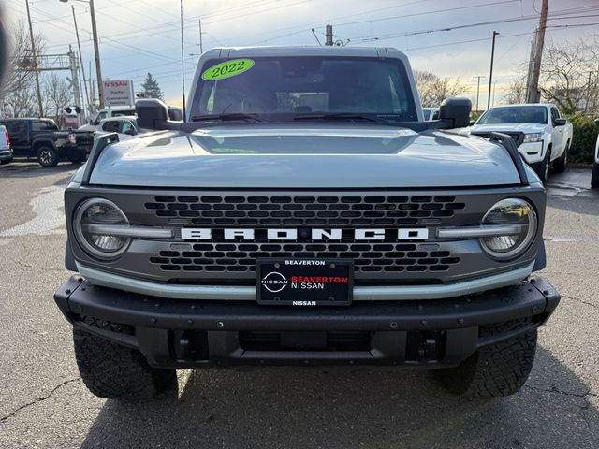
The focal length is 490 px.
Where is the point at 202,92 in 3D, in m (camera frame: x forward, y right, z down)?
(3.62, -0.72, -0.99)

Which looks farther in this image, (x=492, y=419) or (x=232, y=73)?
(x=232, y=73)

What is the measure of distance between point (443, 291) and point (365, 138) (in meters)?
0.97

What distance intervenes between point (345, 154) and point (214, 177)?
0.59 m

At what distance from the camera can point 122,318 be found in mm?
1997

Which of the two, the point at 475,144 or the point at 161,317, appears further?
the point at 475,144

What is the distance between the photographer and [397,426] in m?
2.52

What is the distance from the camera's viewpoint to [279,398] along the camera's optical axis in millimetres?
2766

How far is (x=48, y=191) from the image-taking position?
37.1 ft

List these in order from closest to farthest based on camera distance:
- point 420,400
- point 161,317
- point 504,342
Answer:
point 161,317, point 504,342, point 420,400

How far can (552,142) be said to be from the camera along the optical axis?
10.9 meters

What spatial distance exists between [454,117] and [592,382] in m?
1.92

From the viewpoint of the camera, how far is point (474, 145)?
2.47 m

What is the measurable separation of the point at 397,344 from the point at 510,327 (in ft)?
1.80

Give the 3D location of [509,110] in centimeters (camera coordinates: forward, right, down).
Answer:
(1162, 503, -272)

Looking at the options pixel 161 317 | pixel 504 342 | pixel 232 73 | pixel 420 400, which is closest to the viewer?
pixel 161 317

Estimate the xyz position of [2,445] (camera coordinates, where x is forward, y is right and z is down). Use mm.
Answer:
(2342, -1434, 1068)

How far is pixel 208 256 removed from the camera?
78.8 inches

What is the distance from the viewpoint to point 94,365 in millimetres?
2402

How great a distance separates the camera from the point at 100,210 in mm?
2051

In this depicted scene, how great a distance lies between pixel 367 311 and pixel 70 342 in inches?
95.0

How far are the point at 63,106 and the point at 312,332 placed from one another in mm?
67580

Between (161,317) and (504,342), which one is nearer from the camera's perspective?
(161,317)
